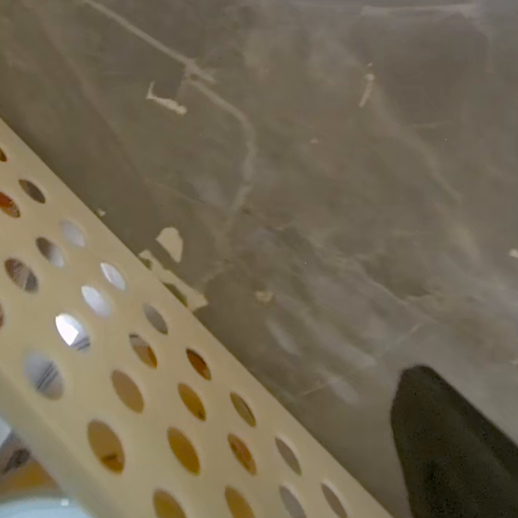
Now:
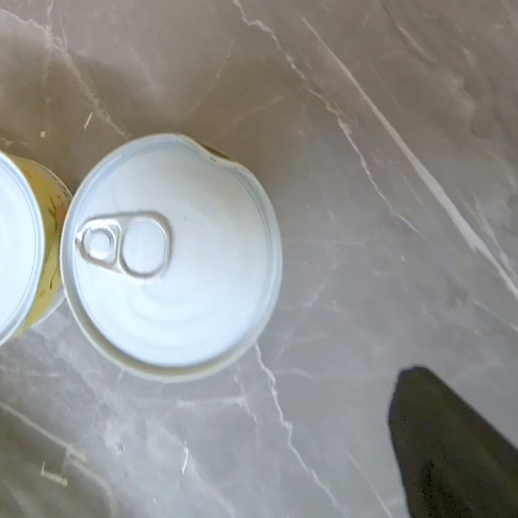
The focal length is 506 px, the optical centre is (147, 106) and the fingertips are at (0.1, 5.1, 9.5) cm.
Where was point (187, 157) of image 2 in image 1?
out of view
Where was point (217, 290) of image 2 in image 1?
out of view
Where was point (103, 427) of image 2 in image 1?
[243, 38]
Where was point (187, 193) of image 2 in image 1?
out of view
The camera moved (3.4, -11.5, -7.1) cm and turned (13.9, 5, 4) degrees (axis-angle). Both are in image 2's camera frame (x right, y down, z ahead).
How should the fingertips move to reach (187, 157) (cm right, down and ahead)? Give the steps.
In image 1: out of view, so can't triangulate
Depth ≈ 17.8 cm
Right of the camera = (x - centre x) × depth / focal length = (187 - 147) × 17.8 / 506 = 1.4 cm
Down from the camera = (y - centre y) × depth / focal length = (157 - 106) × 17.8 / 506 = 1.8 cm
Offset = (right, down, depth) - fingertips = (1.4, 1.8, 17.8) - (0.1, 5.1, 9.5) = (1.3, -3.3, 8.3) cm
Between the fingers? no
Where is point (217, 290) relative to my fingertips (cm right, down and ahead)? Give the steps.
In image 1: out of view, so can't triangulate
Depth ≈ 17.0 cm
Right of the camera ≈ 2.3 cm
Down from the camera ≈ 5.8 cm
Offset = (right, down, depth) - fingertips = (2.3, 5.8, 17.0) - (0.1, 5.1, 9.5) = (2.2, 0.7, 7.5) cm
Between the fingers? no
